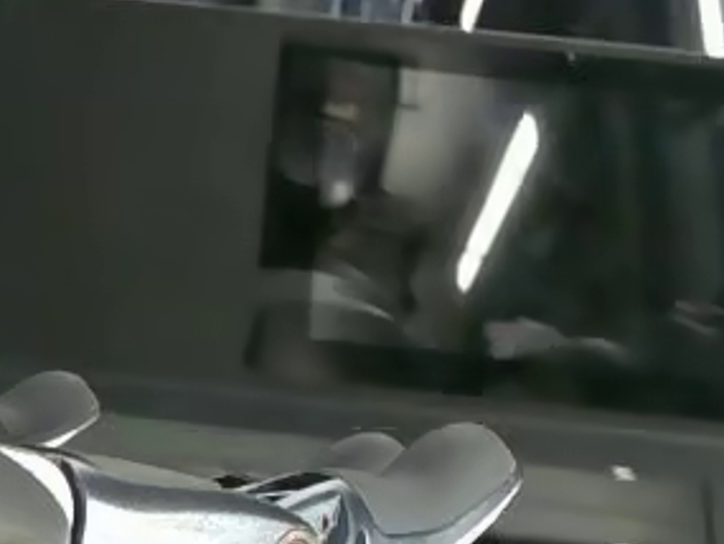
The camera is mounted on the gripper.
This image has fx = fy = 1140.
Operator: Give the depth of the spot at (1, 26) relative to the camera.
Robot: Roughly 41.1 cm
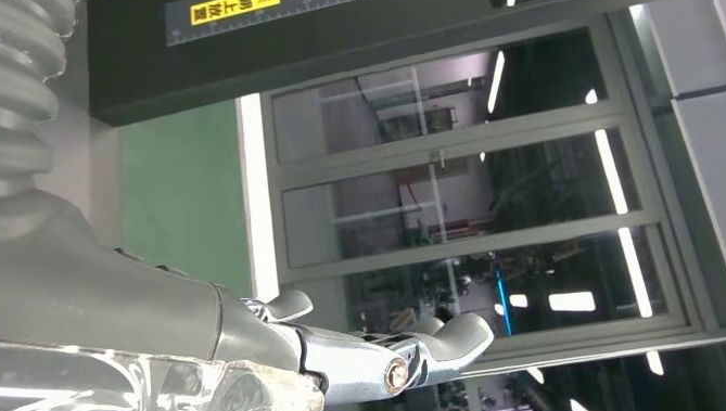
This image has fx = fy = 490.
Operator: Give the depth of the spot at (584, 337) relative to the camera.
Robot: Roughly 267.6 cm
